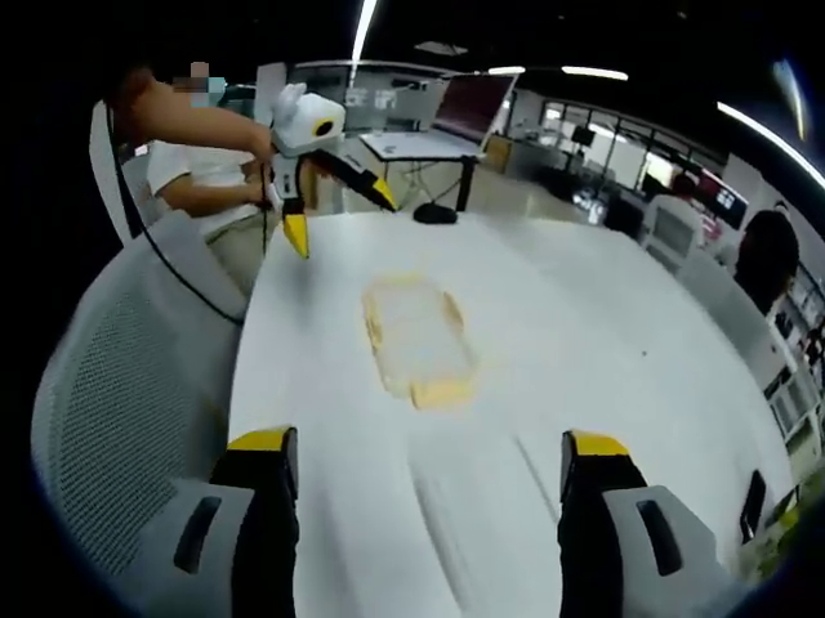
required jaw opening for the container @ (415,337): 4.6 inches
